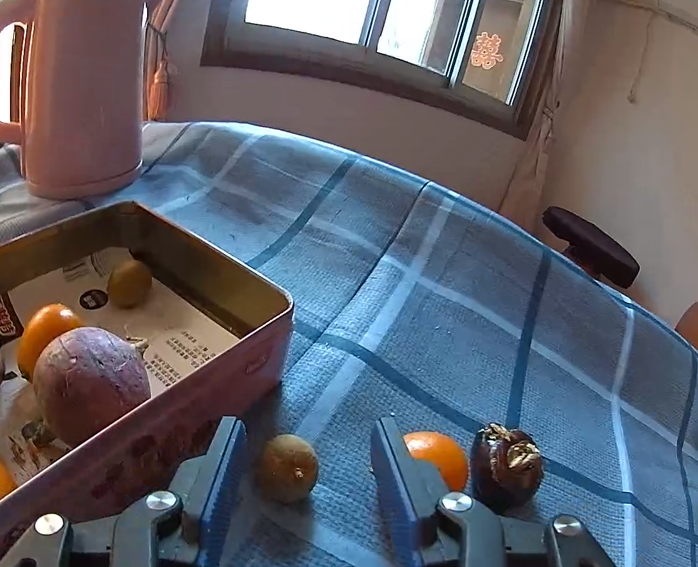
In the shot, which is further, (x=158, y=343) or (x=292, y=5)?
(x=292, y=5)

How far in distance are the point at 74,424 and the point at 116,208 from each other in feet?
0.517

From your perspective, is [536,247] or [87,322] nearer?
[87,322]

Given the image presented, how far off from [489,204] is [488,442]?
2.242 metres

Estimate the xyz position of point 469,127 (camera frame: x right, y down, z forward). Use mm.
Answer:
(606, -774, 1731)

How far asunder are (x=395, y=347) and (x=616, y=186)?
2388mm

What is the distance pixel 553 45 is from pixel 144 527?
2.482m

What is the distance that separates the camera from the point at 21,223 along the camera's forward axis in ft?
0.767

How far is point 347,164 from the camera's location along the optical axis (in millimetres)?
368

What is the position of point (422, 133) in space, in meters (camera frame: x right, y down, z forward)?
(0.334, -0.662, 1.588)

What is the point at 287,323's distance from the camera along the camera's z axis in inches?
6.61

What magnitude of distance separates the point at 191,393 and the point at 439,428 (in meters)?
0.134

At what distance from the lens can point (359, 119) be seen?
1.365 meters

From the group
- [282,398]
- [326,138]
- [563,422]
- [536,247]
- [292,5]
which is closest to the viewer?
[282,398]

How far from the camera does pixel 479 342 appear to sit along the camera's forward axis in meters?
0.266

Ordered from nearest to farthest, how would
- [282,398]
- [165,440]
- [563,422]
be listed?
1. [165,440]
2. [282,398]
3. [563,422]

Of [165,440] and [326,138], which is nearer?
[165,440]

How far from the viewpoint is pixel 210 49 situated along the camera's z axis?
0.908 meters

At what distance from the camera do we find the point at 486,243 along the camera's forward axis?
324mm

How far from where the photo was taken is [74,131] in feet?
0.908

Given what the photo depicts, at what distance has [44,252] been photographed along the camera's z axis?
177 millimetres

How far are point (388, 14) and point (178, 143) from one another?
126.6 centimetres

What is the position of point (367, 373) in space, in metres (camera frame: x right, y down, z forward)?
(0.011, 0.050, 0.208)
